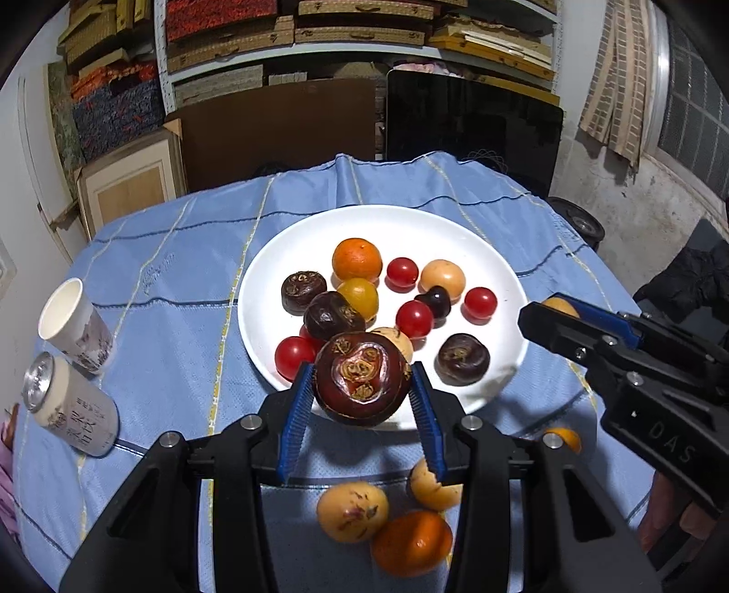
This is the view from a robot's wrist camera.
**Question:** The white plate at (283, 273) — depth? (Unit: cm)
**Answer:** 26.9 centimeters

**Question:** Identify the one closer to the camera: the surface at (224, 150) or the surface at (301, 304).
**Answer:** The surface at (301, 304)

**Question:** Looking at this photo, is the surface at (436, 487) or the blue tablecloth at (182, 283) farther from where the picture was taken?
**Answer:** The blue tablecloth at (182, 283)

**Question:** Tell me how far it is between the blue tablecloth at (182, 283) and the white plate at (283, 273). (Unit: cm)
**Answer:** 13.5 centimeters

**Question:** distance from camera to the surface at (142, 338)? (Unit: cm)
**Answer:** 22.8 centimeters

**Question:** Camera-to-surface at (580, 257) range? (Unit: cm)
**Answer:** 31.0 centimeters

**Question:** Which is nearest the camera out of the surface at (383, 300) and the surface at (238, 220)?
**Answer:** The surface at (383, 300)

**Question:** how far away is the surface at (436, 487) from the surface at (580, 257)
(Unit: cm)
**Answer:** 36.7 centimeters

